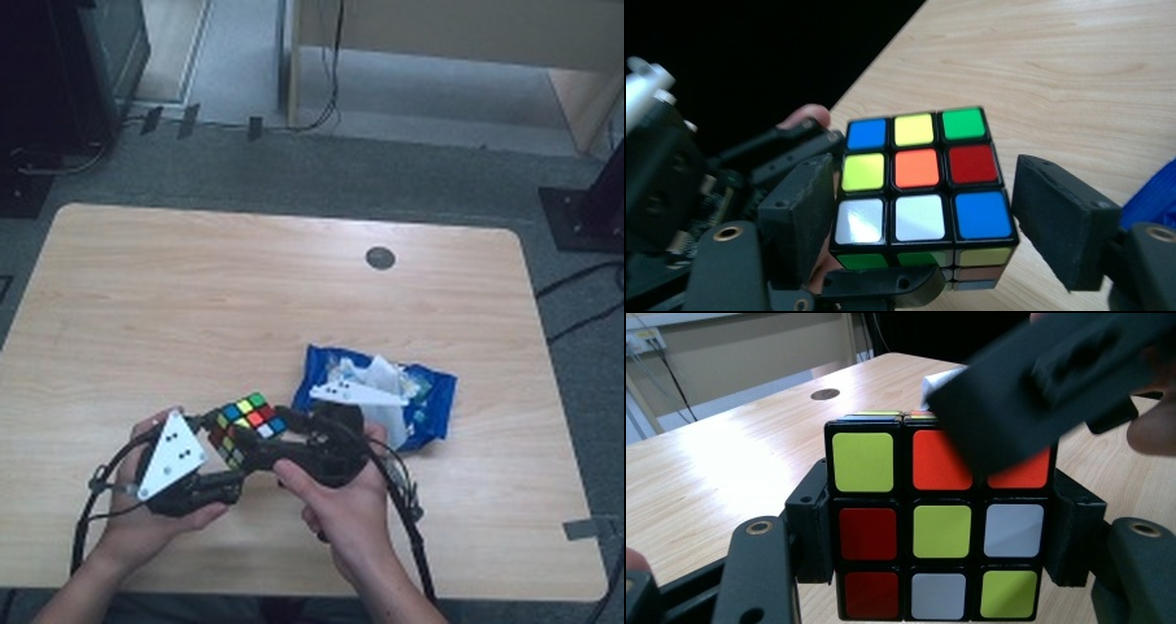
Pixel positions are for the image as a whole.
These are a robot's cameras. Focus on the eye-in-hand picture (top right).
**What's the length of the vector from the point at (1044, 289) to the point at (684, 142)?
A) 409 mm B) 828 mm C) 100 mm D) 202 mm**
D

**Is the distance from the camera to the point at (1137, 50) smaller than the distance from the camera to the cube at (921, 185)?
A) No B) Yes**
A

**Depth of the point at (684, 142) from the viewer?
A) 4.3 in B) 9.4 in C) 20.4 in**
A

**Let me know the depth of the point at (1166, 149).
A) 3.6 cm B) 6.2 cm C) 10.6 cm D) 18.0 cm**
D

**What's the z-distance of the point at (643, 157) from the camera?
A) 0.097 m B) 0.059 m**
A

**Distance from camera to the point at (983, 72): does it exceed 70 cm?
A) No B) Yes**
A

